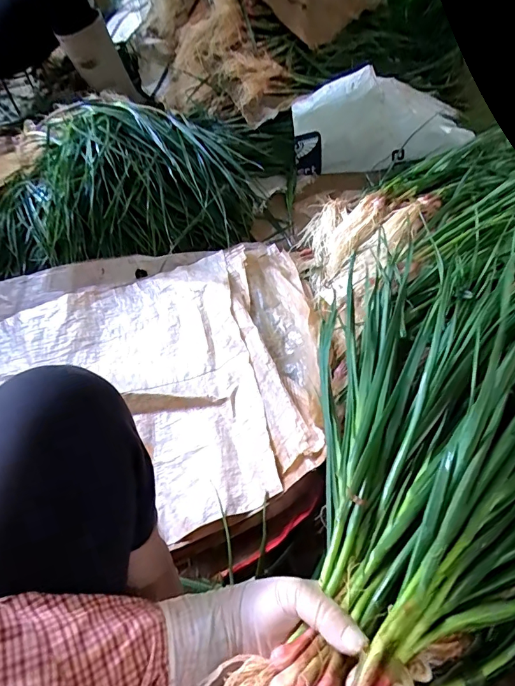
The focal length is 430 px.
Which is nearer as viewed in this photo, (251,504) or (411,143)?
(251,504)

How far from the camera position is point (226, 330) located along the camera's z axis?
2.451 feet

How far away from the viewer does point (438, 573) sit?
0.942 feet

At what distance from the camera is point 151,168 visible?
3.088ft

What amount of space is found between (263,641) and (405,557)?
0.12 m

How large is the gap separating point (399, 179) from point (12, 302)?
826mm

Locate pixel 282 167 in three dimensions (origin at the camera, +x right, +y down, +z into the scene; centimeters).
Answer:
(7.0, -48.8, 117.9)

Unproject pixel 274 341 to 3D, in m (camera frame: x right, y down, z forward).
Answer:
(0.029, -0.003, 0.731)

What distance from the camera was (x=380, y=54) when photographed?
1222 mm

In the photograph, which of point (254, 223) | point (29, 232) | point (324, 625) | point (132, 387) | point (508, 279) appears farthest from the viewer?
point (254, 223)

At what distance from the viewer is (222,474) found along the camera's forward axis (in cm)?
59.9

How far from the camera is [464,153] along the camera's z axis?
81.6 cm

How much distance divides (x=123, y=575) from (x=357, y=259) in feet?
1.76

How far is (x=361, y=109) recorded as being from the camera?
1.09 metres

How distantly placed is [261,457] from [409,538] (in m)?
0.28

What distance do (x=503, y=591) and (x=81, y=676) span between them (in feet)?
0.98

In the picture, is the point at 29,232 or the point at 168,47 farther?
the point at 168,47

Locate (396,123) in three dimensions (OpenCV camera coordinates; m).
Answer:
(0.360, -0.567, 1.101)

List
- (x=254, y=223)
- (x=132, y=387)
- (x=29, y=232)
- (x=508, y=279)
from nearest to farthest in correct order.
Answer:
(x=508, y=279)
(x=132, y=387)
(x=29, y=232)
(x=254, y=223)

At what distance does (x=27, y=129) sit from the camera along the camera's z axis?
3.489 feet

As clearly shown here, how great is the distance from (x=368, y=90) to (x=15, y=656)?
4.032ft

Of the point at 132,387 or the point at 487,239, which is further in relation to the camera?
the point at 132,387

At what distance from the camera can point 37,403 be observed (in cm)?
35.0
